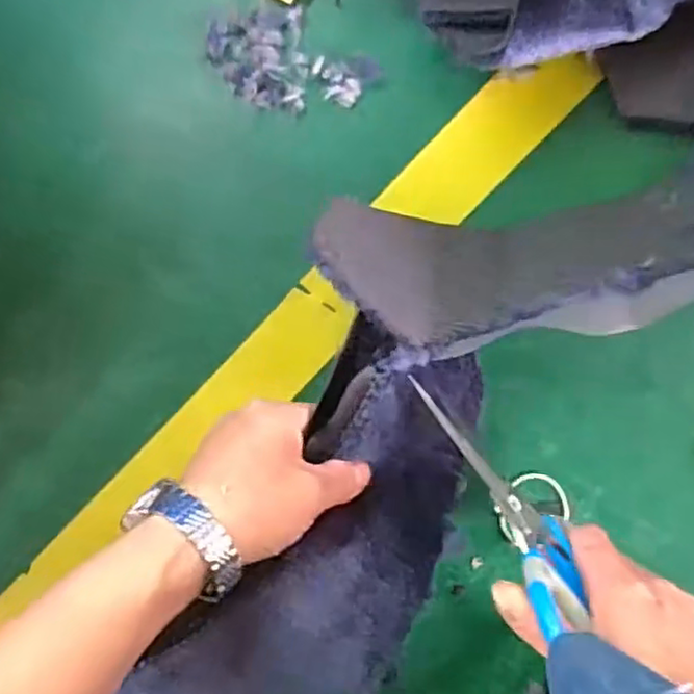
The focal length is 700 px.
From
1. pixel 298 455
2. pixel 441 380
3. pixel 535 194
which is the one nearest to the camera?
pixel 298 455

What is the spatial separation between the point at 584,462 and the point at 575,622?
0.427 feet

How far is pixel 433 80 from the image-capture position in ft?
1.46

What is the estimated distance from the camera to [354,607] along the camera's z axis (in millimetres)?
341

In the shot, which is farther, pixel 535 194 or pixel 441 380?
pixel 535 194

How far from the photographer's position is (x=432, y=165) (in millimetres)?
423

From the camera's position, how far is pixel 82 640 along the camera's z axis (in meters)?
0.26

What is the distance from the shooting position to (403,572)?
1.142 feet

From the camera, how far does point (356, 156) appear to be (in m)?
0.46

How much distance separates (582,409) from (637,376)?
3.7 cm

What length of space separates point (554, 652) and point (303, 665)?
125 millimetres

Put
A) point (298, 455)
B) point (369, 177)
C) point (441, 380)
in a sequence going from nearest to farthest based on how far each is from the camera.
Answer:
1. point (298, 455)
2. point (441, 380)
3. point (369, 177)

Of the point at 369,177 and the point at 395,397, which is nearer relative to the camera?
the point at 395,397

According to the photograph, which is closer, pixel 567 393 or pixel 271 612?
pixel 271 612

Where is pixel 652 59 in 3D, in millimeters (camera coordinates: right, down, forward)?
(177, -166, 394)

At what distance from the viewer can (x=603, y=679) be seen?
0.866ft

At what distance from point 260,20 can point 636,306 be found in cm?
28.0

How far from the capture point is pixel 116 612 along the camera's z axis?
0.26 meters

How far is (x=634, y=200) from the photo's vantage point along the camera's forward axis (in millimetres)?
389

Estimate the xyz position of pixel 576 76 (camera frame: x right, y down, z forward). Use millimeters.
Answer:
(136, -160, 406)

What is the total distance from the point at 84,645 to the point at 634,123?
1.261 feet

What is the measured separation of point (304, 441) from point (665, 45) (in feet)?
0.99

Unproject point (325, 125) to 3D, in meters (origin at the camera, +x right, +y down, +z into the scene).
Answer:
(-0.013, -0.141, 0.439)
